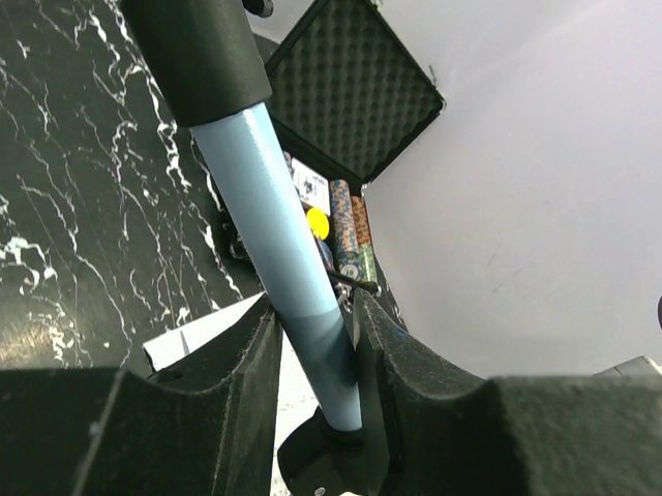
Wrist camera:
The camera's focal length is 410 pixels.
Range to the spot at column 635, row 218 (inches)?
About 22.9 inches.
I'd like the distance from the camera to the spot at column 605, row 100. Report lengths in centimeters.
It's roughly 58.0 centimeters from the lens.
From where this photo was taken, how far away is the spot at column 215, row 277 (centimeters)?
Estimated at 45.6 centimeters.
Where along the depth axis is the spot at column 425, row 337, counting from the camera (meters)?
Its depth is about 0.792 meters.
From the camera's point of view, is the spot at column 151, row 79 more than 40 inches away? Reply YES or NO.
NO
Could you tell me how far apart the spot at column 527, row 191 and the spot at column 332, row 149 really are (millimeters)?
It's about 325 millimeters.
